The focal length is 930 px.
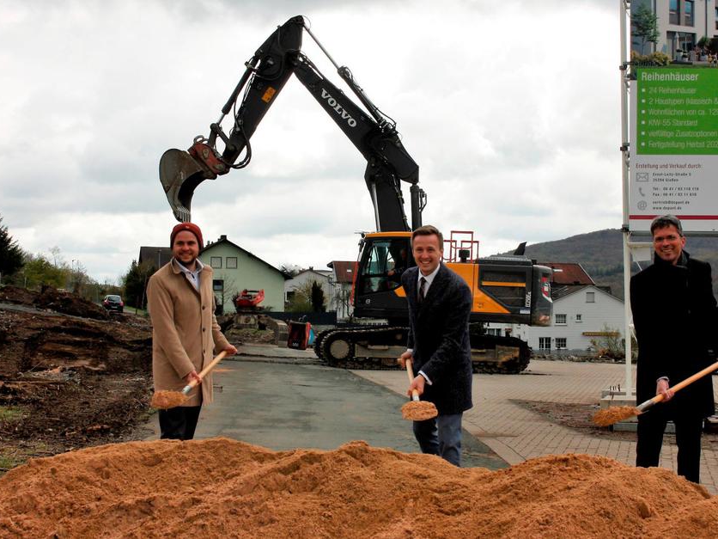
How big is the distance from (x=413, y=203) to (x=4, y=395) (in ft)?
38.5

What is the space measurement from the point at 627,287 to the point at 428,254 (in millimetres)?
6338

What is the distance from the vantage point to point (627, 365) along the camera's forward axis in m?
11.9

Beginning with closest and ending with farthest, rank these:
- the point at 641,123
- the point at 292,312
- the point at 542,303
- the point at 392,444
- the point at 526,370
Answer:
1. the point at 392,444
2. the point at 641,123
3. the point at 542,303
4. the point at 526,370
5. the point at 292,312

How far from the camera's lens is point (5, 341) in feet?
56.1

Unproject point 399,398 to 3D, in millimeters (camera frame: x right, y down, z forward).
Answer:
(606, 1907, 13690)

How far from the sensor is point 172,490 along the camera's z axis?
168 inches

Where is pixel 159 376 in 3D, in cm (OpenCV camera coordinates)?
(-118, 63, 554)

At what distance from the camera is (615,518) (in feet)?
11.1

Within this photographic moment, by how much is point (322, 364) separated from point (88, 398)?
10832mm

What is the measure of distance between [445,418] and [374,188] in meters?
16.4

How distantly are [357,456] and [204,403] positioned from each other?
169 cm

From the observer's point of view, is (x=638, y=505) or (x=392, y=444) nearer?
(x=638, y=505)

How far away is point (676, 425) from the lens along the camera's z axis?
5126 mm

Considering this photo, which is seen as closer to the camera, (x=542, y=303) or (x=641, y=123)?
(x=641, y=123)

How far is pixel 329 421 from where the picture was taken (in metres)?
10.4

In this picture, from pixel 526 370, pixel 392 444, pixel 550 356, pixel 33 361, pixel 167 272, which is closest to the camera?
pixel 167 272

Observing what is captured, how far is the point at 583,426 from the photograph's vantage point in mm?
11407

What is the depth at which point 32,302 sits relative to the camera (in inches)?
1286

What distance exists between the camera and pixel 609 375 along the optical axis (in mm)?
25791

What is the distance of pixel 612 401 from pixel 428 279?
24.4 ft

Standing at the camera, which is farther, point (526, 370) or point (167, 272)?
point (526, 370)

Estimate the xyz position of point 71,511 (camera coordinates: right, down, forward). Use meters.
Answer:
(-1.22, 1.03, 3.98)
